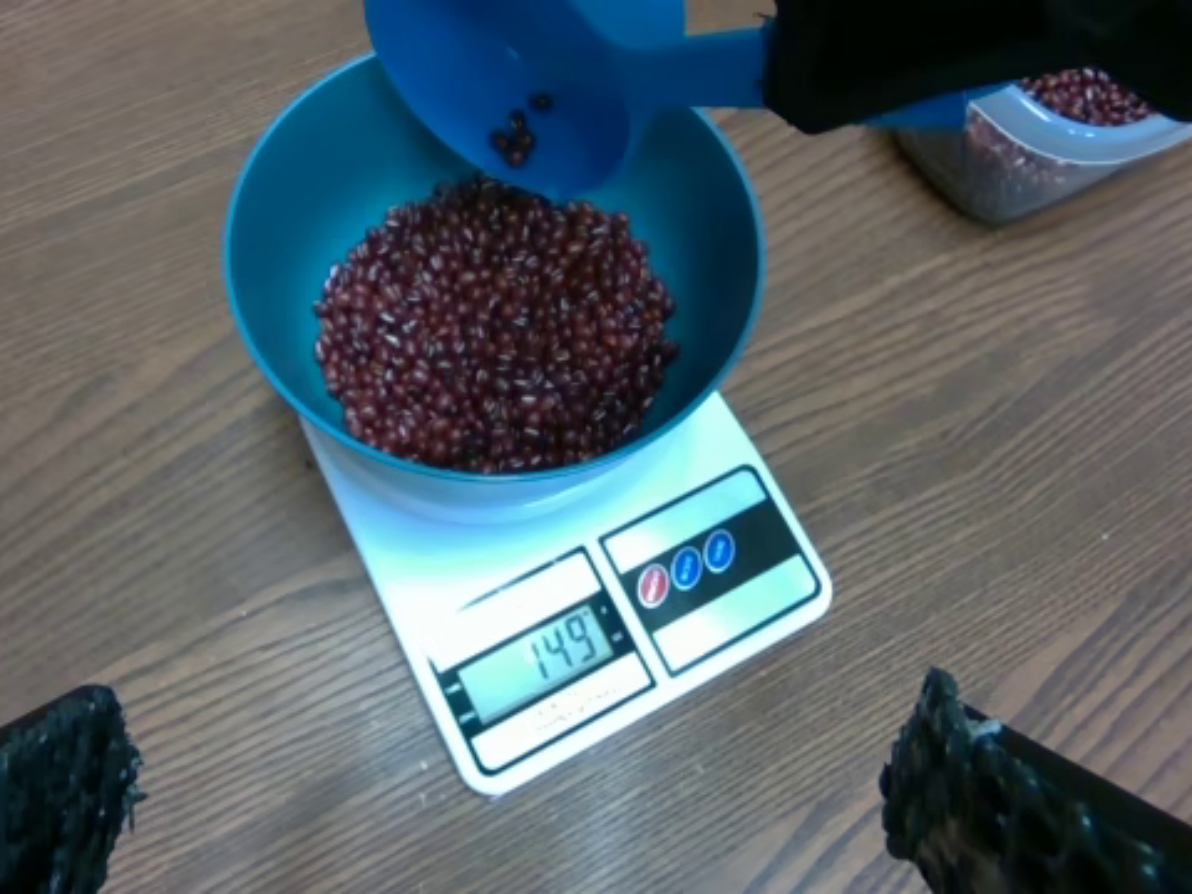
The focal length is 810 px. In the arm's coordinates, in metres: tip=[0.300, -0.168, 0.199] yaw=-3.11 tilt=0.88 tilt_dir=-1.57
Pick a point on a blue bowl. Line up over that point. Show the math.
Blue bowl: pixel (351, 160)
Going straight down, the gripper lands at: (498, 783)
Offset right in the picture ≈ -0.060 m
Offset up in the picture ≈ 0.207 m
Picture right, in the arm's axes = (cos(yaw), sin(yaw)) = (cos(-3.11), sin(-3.11)) = (-1.000, -0.032)
Picture up, in the arm's axes = (-sin(yaw), cos(yaw)) = (0.032, -1.000)
Move = offset right * picture right + offset up * picture up = -0.060 * (-1.000, -0.032) + 0.207 * (0.032, -1.000) = (0.067, -0.205) m
Goal = tip + move = (0.300, -0.168) + (0.067, -0.205) = (0.367, -0.373) m
Length of the move = sqrt(0.067^2 + (-0.205)^2) = 0.216 m
Lined up already (within 0.02 m)? 0.216 >= 0.02, so no
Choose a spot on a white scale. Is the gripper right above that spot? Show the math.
White scale: pixel (569, 612)
Going straight down, the gripper lands at: (498, 783)
Offset right in the picture ≈ 0.024 m
Offset up in the picture ≈ 0.057 m
Picture right, in the arm's axes = (cos(yaw), sin(yaw)) = (cos(-3.11), sin(-3.11)) = (-1.000, -0.032)
Picture up, in the arm's axes = (-sin(yaw), cos(yaw)) = (0.032, -1.000)
Move = offset right * picture right + offset up * picture up = 0.024 * (-1.000, -0.032) + 0.057 * (0.032, -1.000) = (-0.022, -0.058) m
Goal = tip + move = (0.300, -0.168) + (-0.022, -0.058) = (0.278, -0.226) m
Length of the move = sqrt((-0.022)^2 + (-0.058)^2) = 0.062 m
Lined up (within 0.02 m)? 0.062 >= 0.02, so no
